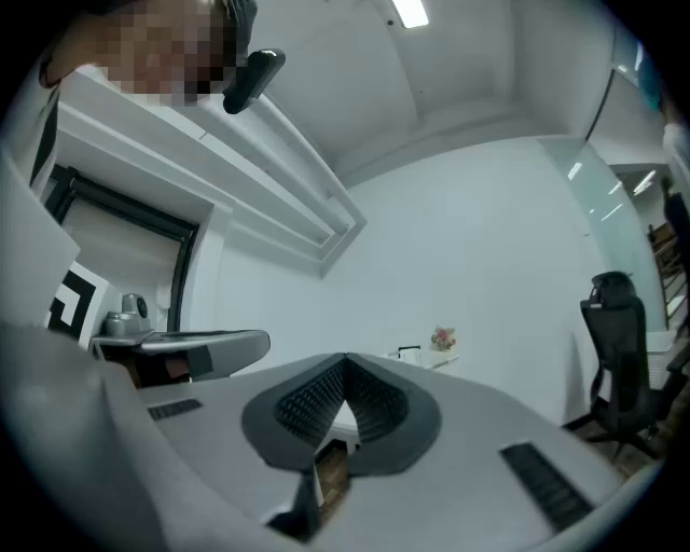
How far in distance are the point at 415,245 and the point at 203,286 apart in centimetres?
122.4

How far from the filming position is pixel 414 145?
1406 mm

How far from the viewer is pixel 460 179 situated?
39.64 inches

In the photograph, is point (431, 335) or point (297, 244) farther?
point (297, 244)

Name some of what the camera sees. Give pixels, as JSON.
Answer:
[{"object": "chair", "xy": [619, 356]}]

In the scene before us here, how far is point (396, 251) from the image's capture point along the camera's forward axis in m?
1.14

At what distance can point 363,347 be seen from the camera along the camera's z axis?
1.08m

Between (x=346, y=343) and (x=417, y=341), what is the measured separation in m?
0.51

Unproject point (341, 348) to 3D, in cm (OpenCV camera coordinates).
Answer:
(-3.8, 58.4, 115.9)

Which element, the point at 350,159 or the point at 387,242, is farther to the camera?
the point at 350,159

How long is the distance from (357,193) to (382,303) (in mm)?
1040

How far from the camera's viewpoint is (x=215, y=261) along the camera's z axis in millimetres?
604

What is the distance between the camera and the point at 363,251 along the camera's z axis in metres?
1.27

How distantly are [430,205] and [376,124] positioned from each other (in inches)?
55.89

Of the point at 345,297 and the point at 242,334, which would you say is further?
the point at 345,297

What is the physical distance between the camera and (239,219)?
88.8 cm

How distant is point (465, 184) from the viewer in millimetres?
985

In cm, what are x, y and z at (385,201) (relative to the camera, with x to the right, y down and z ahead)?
(33.0, -59.4, 128.9)
